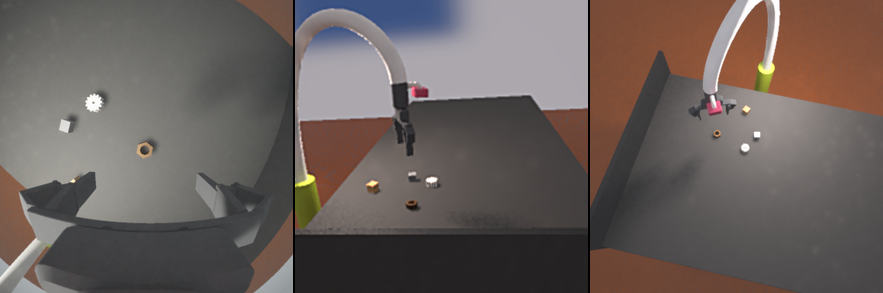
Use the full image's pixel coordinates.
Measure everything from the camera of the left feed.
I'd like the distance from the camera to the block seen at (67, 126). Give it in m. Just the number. 0.308
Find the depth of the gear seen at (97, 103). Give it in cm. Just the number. 30.5
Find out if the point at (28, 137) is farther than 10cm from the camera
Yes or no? Yes.
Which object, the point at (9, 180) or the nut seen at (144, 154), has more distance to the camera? point at (9, 180)
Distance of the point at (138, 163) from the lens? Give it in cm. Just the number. 34.6
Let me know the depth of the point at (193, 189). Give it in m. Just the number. 0.355
